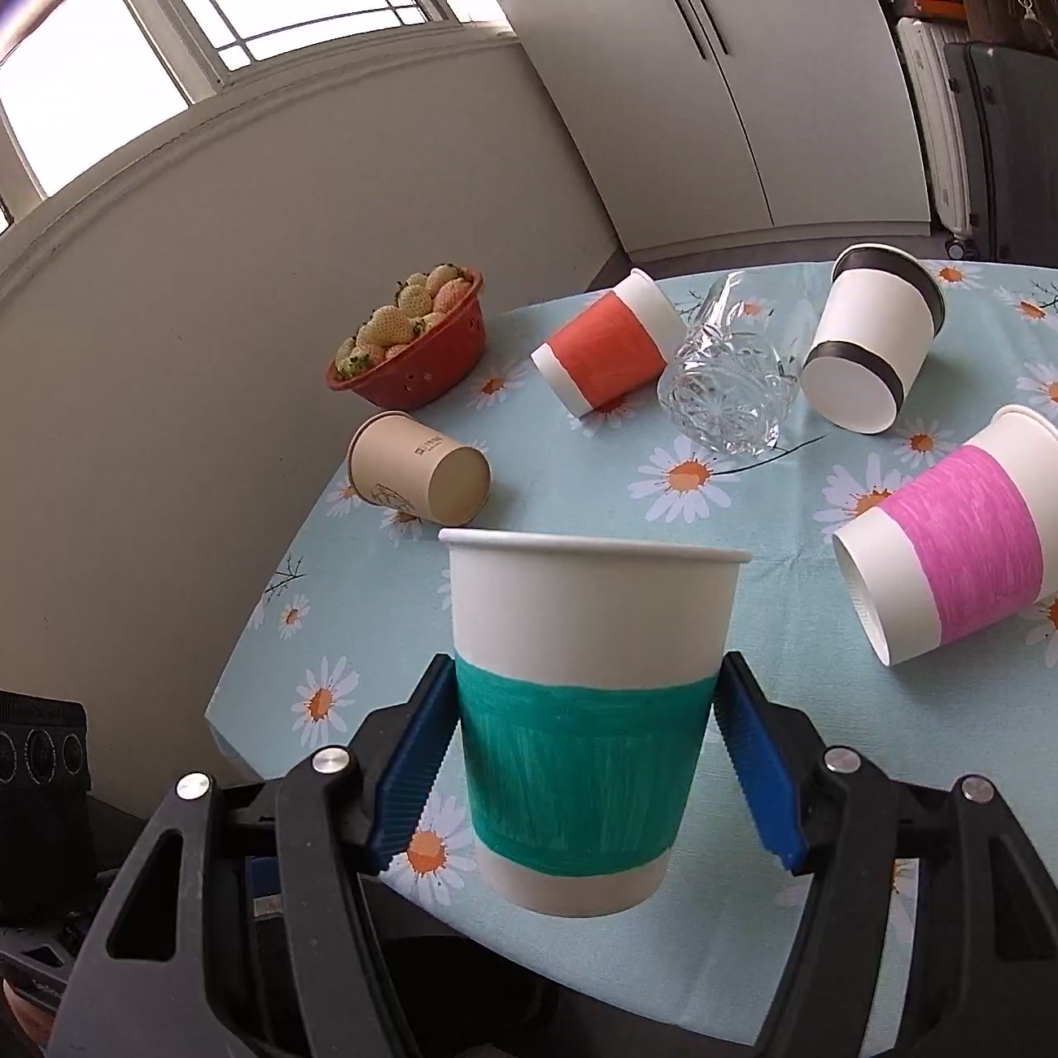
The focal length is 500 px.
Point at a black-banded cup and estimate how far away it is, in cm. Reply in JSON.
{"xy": [873, 343], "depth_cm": 19.6}
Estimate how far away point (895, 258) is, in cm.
20.1
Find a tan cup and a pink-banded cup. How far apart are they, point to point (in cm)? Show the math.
Tan cup: at (418, 477), depth ≈ 28.9 cm
Pink-banded cup: at (971, 533), depth ≈ 12.2 cm
Offset in the image plane ≈ 22.3 cm
Depth offset = 28.9 - 12.2 = 16.7 cm
Total distance = √(offset in the image plane² + depth offset²) = √(22.3² + 16.7²) = 27.9 cm
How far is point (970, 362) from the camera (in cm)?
22.6
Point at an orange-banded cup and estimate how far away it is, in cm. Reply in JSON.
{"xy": [605, 345], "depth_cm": 29.2}
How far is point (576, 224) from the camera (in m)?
1.277
